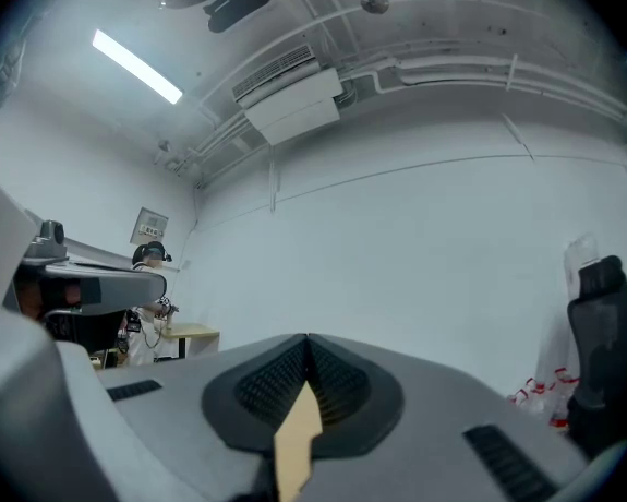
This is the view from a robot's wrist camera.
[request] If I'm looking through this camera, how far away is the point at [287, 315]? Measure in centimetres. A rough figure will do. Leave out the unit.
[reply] 115
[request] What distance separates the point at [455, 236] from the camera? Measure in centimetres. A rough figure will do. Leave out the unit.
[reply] 84
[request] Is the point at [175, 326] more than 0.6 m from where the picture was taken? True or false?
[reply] true
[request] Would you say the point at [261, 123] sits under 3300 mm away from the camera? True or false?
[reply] true
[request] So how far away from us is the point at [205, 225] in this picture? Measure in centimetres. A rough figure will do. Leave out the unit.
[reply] 203
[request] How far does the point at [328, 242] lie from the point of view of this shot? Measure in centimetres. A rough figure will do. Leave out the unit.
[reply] 119
